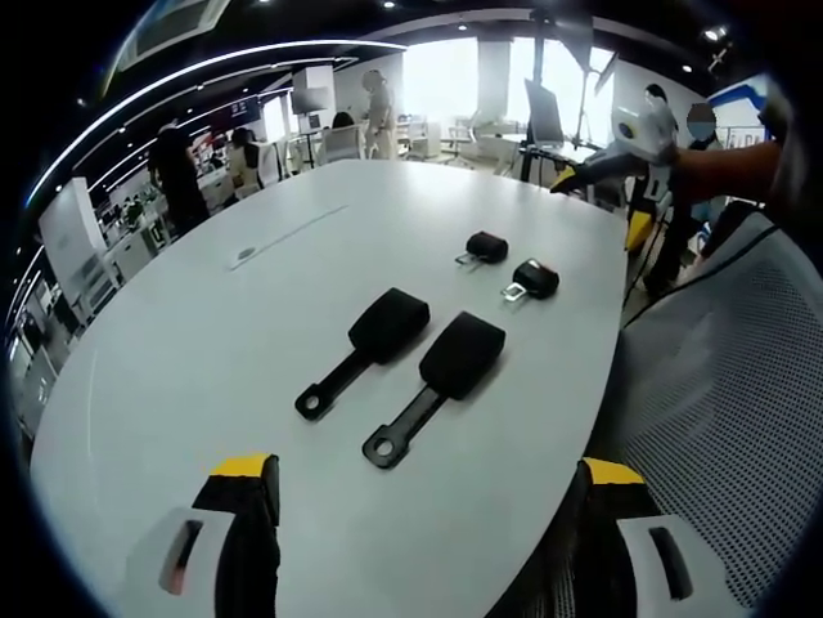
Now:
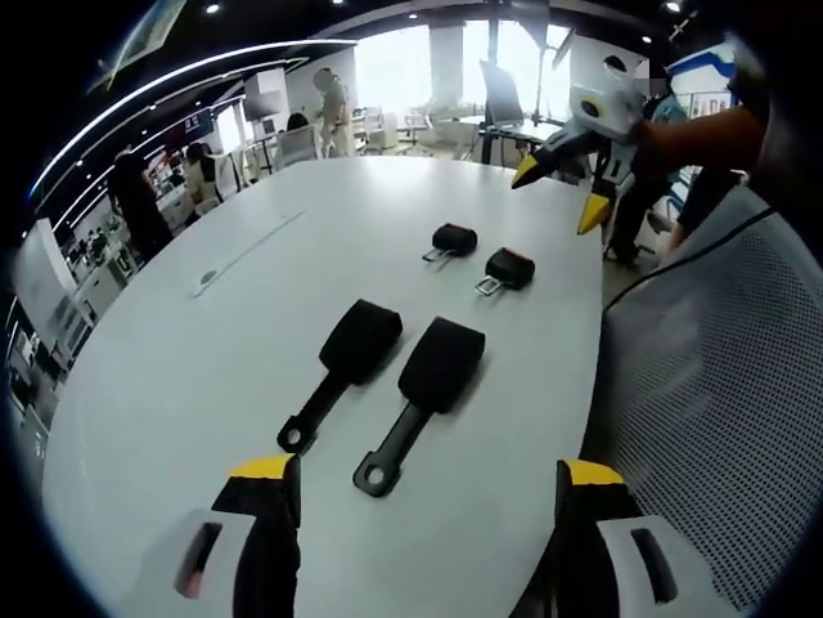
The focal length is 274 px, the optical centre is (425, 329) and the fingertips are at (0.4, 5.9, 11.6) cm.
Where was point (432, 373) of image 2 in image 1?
[452, 361]
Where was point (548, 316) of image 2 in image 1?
[568, 325]
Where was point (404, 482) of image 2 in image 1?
[412, 458]
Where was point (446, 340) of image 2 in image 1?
[469, 333]
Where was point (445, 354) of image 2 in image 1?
[466, 346]
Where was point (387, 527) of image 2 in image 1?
[390, 498]
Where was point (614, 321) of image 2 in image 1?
[630, 336]
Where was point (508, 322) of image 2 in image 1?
[530, 327]
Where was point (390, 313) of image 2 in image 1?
[420, 303]
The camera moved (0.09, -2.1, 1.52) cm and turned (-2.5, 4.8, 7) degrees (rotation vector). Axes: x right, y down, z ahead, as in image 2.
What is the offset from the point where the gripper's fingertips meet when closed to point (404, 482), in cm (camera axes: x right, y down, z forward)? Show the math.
In image 1: (412, 458)
Lens distortion: too large to triangulate
Estimated depth ≈ 17.7 cm
Right of the camera ≈ -1.5 cm
Down from the camera ≈ 11.1 cm
Offset = (right, down, depth) - fingertips = (-1.5, 11.1, 17.7) - (0.4, 5.9, 11.6) = (-1.9, 5.2, 6.1) cm
Between the fingers? no
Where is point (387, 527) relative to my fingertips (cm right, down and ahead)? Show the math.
In image 1: (390, 498)
Lens distortion: too large to triangulate
Estimated depth ≈ 15.5 cm
Right of the camera ≈ -2.6 cm
Down from the camera ≈ 13.9 cm
Offset = (right, down, depth) - fingertips = (-2.6, 13.9, 15.5) - (0.4, 5.9, 11.6) = (-3.0, 8.0, 3.9) cm
Between the fingers? no
